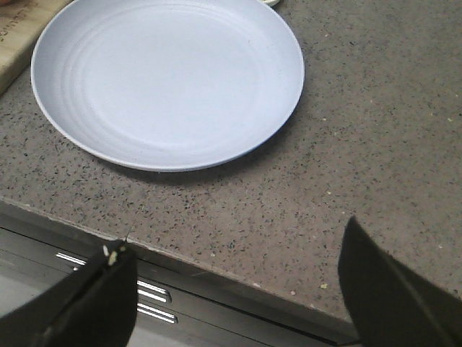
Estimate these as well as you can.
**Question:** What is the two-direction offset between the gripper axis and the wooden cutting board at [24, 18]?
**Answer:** Left 195 mm and up 82 mm

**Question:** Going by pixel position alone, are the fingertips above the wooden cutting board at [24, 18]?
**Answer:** No

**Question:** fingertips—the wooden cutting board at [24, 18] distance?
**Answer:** Around 337 mm

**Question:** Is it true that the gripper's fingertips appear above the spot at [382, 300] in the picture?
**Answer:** Yes

